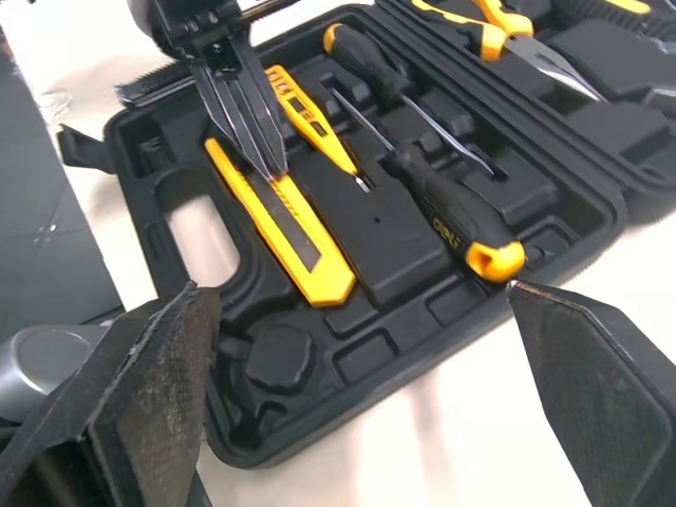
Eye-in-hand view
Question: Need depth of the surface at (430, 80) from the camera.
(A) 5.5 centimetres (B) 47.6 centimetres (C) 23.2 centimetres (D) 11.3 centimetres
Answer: (C)

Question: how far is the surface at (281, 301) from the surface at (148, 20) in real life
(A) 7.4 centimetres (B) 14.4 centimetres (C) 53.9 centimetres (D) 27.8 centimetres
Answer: (B)

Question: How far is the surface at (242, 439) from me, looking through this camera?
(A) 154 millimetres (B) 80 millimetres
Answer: (A)

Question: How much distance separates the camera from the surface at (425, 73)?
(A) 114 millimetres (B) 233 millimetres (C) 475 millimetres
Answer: (B)

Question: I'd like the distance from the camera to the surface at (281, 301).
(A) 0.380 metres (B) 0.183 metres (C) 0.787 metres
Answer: (B)

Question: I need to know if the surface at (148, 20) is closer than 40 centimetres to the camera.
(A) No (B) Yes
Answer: (B)

